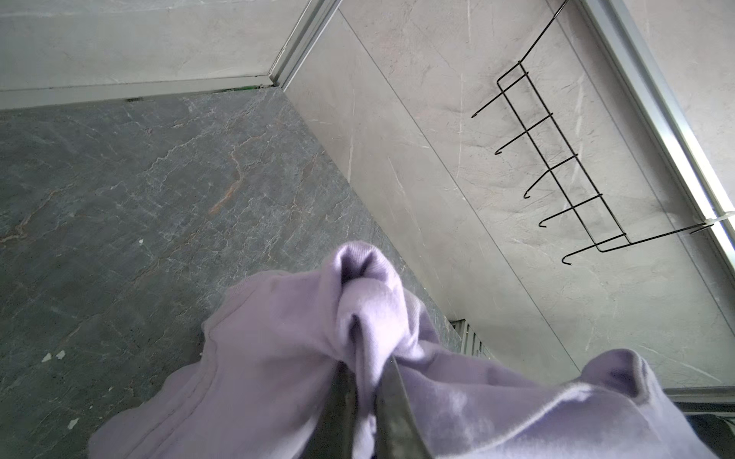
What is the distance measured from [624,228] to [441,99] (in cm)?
38.9

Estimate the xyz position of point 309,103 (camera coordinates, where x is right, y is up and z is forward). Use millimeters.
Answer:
(-134, 254, 606)

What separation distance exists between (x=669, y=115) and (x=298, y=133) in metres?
0.59

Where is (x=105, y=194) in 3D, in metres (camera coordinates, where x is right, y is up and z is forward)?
(-0.281, 0.025, 0.275)

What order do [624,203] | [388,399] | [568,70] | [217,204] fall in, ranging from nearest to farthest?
1. [388,399]
2. [217,204]
3. [568,70]
4. [624,203]

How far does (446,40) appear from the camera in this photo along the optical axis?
453mm

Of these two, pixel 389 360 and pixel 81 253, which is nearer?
pixel 389 360

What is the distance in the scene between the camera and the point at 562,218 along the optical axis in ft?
1.60

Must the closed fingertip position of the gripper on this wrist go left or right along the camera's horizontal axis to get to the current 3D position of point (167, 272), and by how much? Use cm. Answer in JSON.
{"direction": "left", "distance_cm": 22.0}

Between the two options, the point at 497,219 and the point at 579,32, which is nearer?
the point at 579,32

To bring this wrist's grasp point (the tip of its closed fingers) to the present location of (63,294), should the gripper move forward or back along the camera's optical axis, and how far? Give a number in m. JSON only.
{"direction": "forward", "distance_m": 0.133}

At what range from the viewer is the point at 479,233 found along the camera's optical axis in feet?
1.88

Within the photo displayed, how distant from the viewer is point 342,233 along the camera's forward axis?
1.640 feet

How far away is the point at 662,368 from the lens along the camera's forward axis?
20.70 inches

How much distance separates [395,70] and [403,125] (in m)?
0.10

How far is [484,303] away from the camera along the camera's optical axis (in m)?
0.64

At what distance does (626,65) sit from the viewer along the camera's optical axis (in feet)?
1.16

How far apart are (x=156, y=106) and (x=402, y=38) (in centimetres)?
41.6

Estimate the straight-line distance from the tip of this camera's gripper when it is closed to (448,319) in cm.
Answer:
68.8

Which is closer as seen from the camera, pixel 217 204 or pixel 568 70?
pixel 217 204

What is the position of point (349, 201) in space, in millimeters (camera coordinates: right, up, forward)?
(-37, 37, 556)

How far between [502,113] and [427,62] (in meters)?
0.16

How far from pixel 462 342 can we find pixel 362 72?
629 millimetres

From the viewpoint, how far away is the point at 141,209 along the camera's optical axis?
0.29 metres

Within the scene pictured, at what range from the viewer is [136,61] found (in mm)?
342

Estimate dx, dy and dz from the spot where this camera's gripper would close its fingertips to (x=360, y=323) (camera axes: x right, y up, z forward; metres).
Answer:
(-0.001, 0.019, -0.009)

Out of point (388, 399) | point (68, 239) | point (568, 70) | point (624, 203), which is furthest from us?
point (624, 203)
